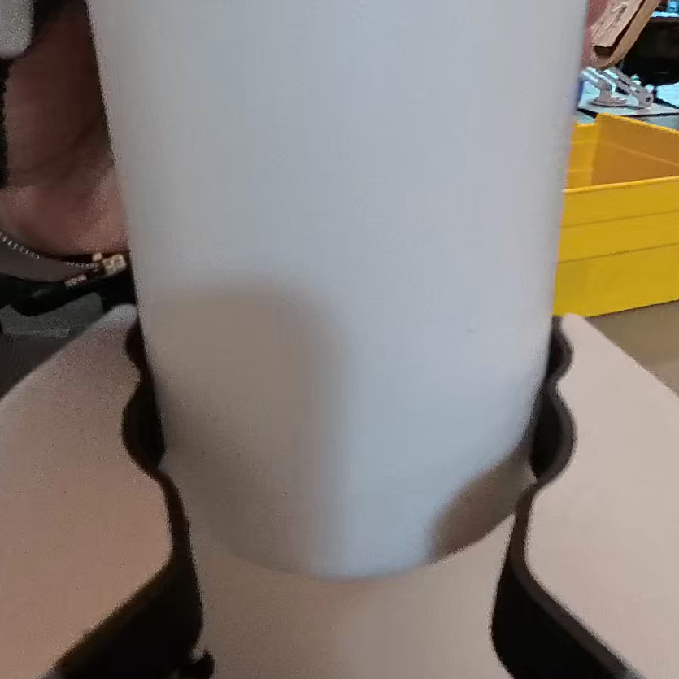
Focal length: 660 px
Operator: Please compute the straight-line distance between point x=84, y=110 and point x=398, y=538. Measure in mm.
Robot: 121
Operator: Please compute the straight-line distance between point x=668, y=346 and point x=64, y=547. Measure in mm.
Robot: 439
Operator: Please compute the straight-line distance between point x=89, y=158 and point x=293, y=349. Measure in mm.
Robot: 111
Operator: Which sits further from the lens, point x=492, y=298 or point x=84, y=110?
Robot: point x=84, y=110
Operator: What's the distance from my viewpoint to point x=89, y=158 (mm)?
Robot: 170
